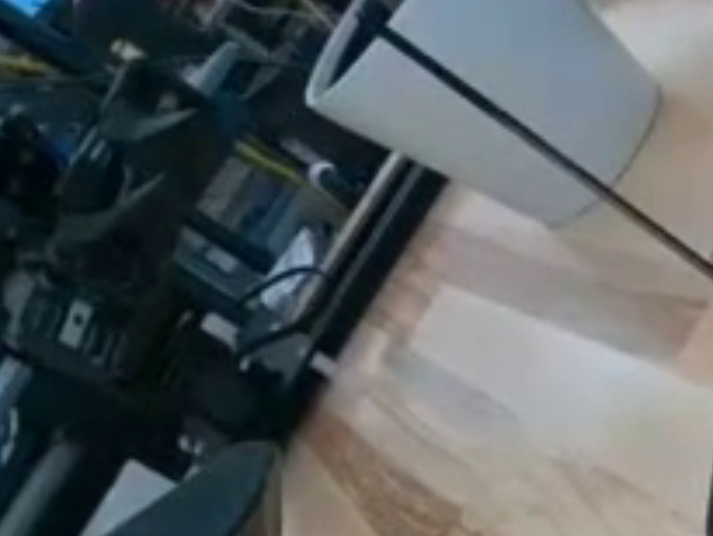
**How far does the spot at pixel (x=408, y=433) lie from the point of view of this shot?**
60.8 cm

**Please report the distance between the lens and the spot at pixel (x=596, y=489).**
42.0 cm

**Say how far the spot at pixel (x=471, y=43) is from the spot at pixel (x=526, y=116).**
4.6 cm

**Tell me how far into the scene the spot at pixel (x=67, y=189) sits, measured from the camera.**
62.0 cm

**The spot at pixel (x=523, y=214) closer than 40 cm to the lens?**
no

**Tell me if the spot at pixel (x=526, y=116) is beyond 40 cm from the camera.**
yes

